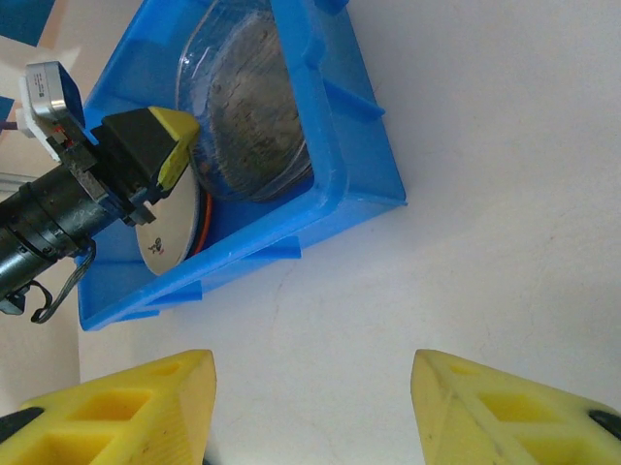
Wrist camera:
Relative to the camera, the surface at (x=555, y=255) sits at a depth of 19 cm.
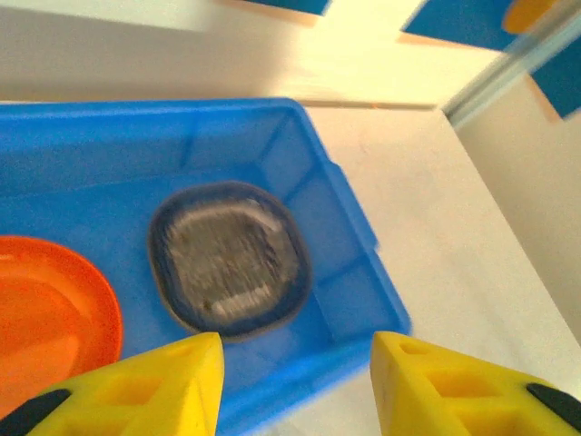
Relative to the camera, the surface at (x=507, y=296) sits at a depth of 51 cm.
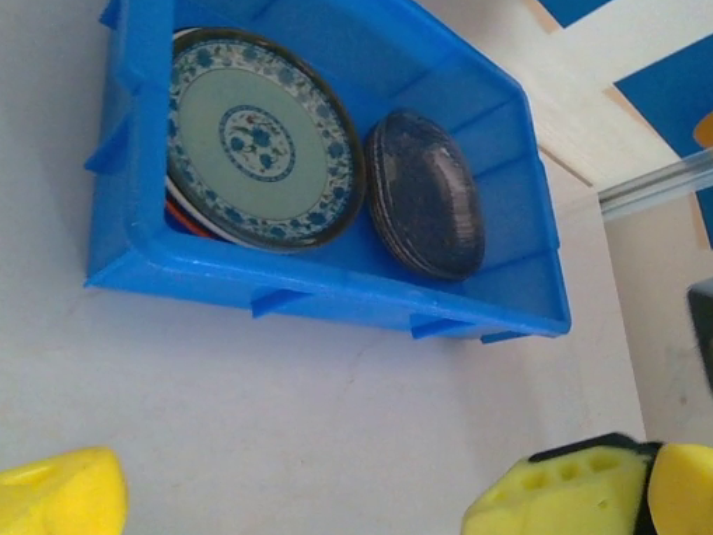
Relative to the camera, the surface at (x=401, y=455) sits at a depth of 41 cm.
